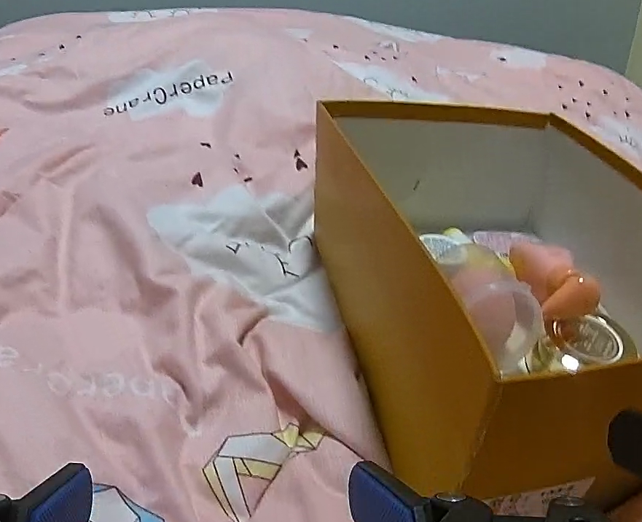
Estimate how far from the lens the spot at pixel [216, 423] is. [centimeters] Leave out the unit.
28.8
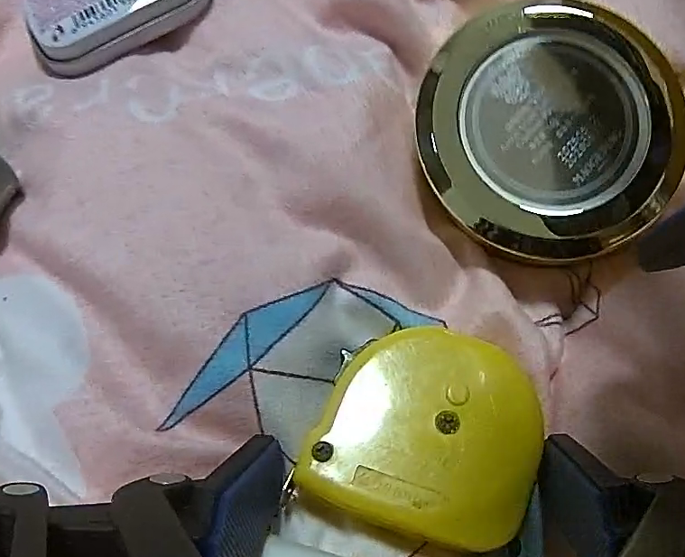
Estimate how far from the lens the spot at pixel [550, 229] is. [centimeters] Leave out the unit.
16.2
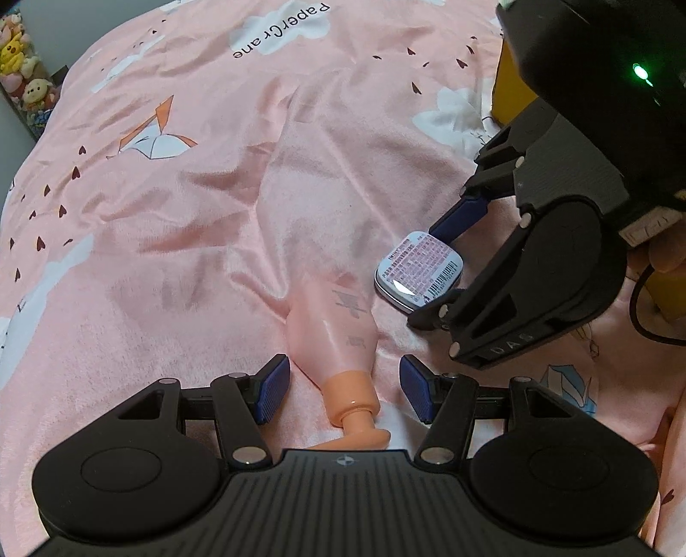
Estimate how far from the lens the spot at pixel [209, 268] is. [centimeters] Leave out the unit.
18.8
